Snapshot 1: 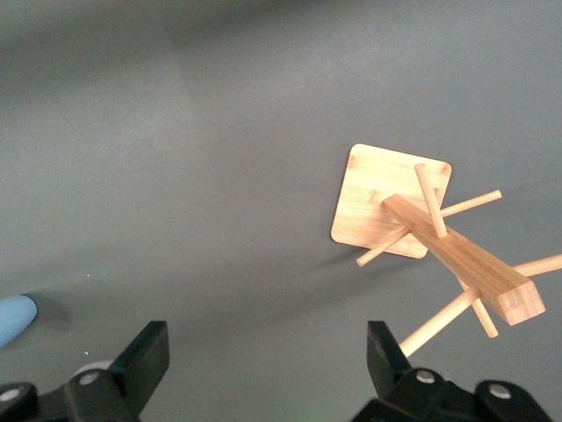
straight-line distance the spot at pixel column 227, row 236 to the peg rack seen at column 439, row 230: 347 millimetres.
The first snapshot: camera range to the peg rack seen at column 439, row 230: 331 millimetres.
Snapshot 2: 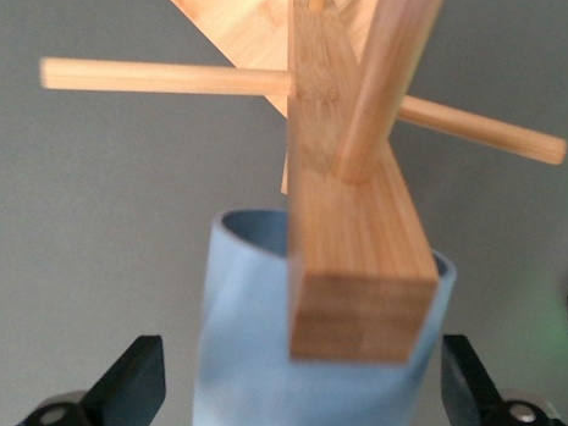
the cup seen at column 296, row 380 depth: 123 millimetres.
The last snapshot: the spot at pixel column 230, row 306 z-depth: 133 millimetres.
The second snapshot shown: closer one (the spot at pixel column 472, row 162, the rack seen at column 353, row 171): The rack seen at column 353, row 171.
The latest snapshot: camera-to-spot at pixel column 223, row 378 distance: 136 millimetres.
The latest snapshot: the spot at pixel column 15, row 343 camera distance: 607 millimetres.
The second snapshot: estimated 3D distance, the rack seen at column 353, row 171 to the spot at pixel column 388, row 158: 17 millimetres.
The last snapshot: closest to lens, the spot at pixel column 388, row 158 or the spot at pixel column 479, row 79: The spot at pixel column 388, row 158.
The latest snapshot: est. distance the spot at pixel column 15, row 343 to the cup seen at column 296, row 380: 595 millimetres.
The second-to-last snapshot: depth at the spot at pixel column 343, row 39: 502 millimetres.
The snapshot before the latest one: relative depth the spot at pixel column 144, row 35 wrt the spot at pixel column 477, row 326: -80 millimetres.
